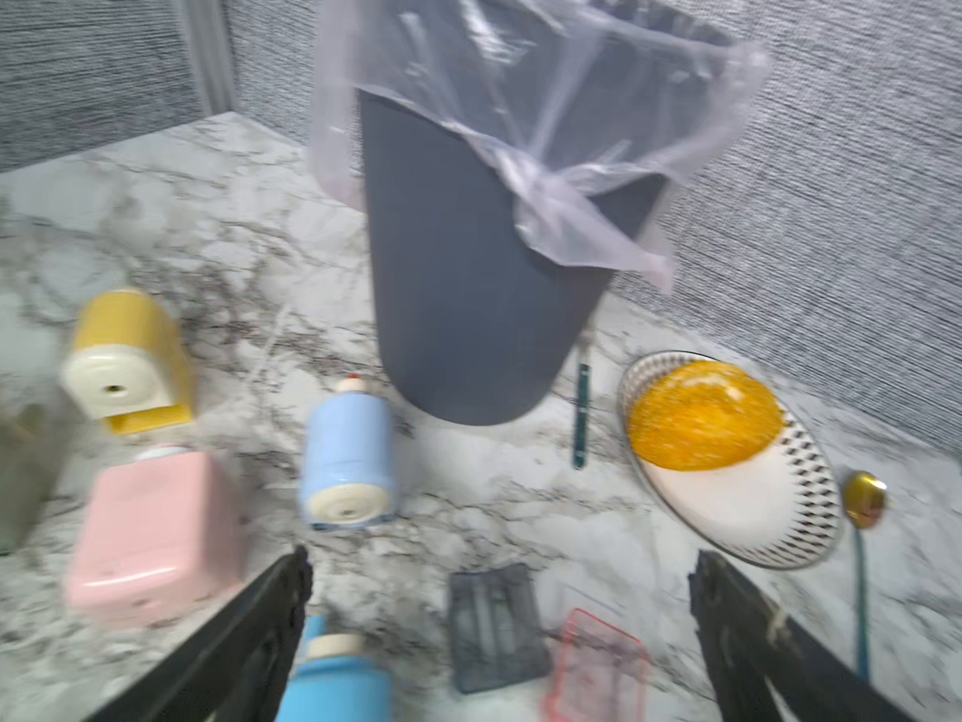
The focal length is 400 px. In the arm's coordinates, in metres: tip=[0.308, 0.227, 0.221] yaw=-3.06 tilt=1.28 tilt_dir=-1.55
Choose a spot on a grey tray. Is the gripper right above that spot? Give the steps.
Grey tray: pixel (495, 625)
Where the gripper would land: (432, 714)
Offset right in the image ~ 0.036 m
Offset up in the image ~ 0.045 m
Image right, in the arm's axes = (cos(yaw), sin(yaw)) = (cos(-3.06), sin(-3.06)) = (-0.997, -0.082)
Image up, in the arm's axes = (-sin(yaw), cos(yaw)) = (0.082, -0.997)
Move = offset right * image right + offset up * image up = 0.036 * (-0.997, -0.082) + 0.045 * (0.082, -0.997) = (-0.032, -0.048) m
New position = tip + move = (0.308, 0.227) + (-0.032, -0.048) = (0.276, 0.179) m
Distance to move = sqrt((-0.032)**2 + (-0.048)**2) = 0.058 m
Lined up (within 0.02 m)? 0.058 >= 0.02, so no
